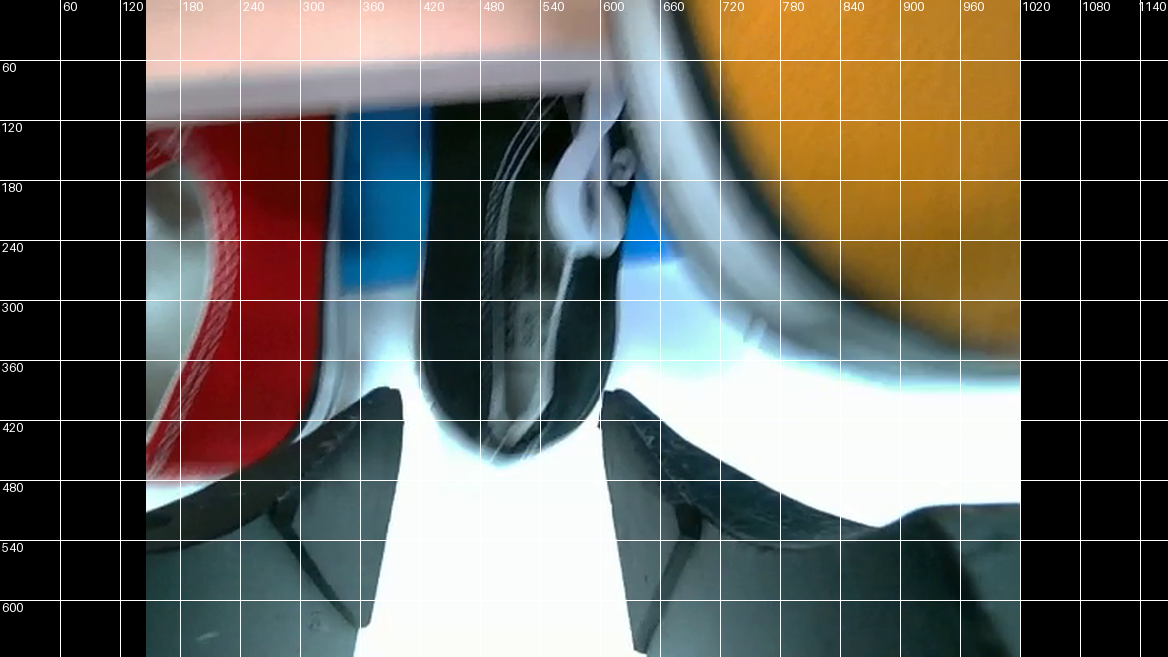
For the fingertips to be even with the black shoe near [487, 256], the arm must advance 0.036 meters.
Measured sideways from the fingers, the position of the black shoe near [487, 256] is 0.004 meters left.
